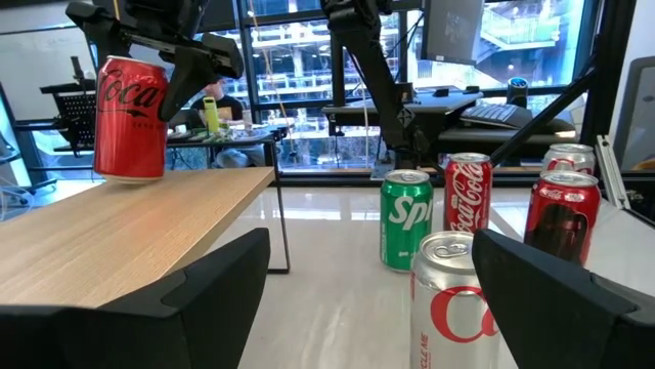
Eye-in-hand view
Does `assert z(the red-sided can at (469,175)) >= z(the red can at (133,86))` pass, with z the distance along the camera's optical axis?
yes
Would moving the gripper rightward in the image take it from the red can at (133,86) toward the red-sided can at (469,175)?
yes
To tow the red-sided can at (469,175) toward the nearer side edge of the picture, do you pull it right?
yes
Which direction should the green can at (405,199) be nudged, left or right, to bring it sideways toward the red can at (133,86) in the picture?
left
